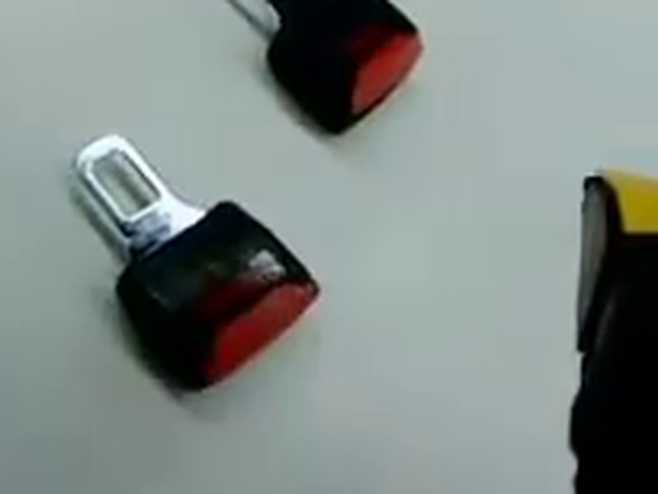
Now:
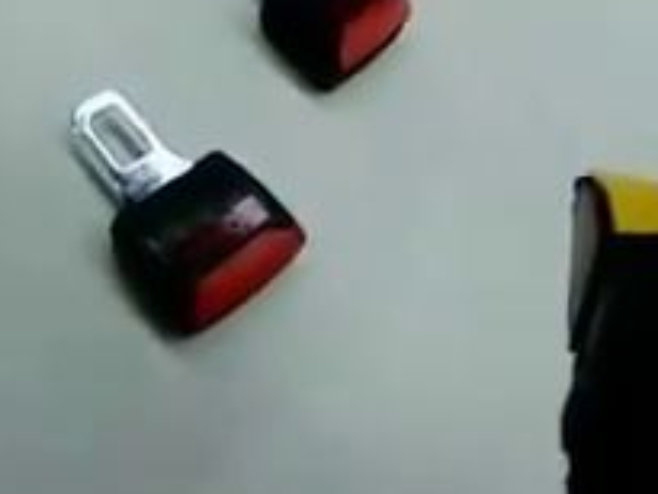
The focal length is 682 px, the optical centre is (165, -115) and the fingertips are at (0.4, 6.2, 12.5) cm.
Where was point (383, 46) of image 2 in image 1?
[394, 86]
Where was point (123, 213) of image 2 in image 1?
[131, 266]
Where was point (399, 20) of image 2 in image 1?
[411, 60]
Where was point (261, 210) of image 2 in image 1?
[276, 264]
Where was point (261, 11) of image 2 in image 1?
[270, 49]
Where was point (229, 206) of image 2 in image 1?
[242, 260]
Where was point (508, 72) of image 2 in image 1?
[515, 111]
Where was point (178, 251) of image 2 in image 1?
[189, 306]
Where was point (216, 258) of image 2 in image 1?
[229, 313]
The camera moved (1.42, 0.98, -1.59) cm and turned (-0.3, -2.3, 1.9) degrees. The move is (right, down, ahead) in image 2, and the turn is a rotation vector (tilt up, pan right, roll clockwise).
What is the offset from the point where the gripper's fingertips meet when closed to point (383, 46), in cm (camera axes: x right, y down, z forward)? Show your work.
In image 1: (394, 86)
Lens distortion: too large to triangulate
Depth by eye ≈ 26.2 cm
Right of the camera ≈ 8.9 cm
Down from the camera ≈ 6.5 cm
From the fingertips = (right, down, depth) - fingertips = (8.9, 6.5, 26.2) - (0.4, 6.2, 12.5) = (8.5, 0.3, 13.7) cm
Between the fingers? no
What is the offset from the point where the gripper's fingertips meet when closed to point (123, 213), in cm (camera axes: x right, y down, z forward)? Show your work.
In image 1: (131, 266)
Lens distortion: too large to triangulate
Depth by eye ≈ 19.2 cm
Right of the camera ≈ -1.3 cm
Down from the camera ≈ 10.1 cm
From the fingertips = (right, down, depth) - fingertips = (-1.3, 10.1, 19.2) - (0.4, 6.2, 12.5) = (-1.7, 3.9, 6.7) cm
Between the fingers? no
